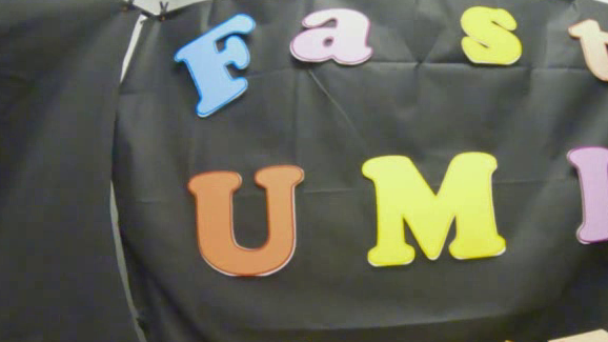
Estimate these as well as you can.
[request] What's the distance from my viewpoint to the spot at (343, 177) (millimetres)? Leave out the unit.
[reply] 832
[request] I want to know how far the spot at (336, 55) is from the camera. Give it in millimetres. Leave out the unit.
[reply] 907
[request] Looking at this photo, what's the depth of the spot at (489, 84) (millimetres)? Leave out the unit.
[reply] 795
[request] What depth does the camera see the spot at (517, 23) at (millimetres)? Leave out the unit.
[reply] 817
[request] How much further away from here is the spot at (235, 294) than the spot at (505, 230) (millimetres)? Leave out the unit.
[reply] 110
